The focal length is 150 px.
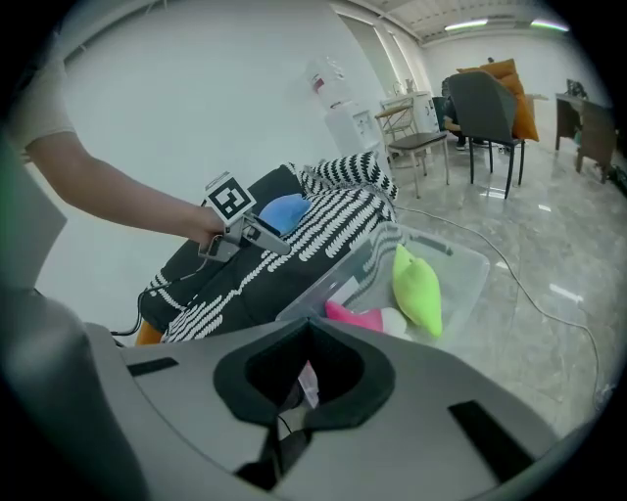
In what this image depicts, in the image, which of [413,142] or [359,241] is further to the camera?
[413,142]

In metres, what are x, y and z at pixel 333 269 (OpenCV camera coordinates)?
(0.081, 0.089, 0.570)

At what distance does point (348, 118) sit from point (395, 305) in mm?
1341

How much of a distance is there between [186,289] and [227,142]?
101.1 centimetres

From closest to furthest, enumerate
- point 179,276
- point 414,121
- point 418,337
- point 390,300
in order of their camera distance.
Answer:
point 418,337 → point 390,300 → point 179,276 → point 414,121

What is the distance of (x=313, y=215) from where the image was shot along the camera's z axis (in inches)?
29.36

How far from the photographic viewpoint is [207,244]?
0.258m

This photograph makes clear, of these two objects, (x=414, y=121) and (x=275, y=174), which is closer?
(x=275, y=174)

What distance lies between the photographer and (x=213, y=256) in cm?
26.3

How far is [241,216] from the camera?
0.796ft

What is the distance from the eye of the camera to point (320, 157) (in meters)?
1.204

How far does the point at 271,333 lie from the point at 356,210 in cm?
63.3

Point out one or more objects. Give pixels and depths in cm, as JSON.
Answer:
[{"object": "pink star pillow", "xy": [352, 316], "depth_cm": 50.8}]

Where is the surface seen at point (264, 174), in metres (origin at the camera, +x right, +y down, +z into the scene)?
(-0.352, -0.523, 1.001)

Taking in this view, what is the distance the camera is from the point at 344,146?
47.38 inches

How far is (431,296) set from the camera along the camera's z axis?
372 mm

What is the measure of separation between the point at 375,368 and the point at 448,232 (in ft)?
3.361

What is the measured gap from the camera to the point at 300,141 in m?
1.068
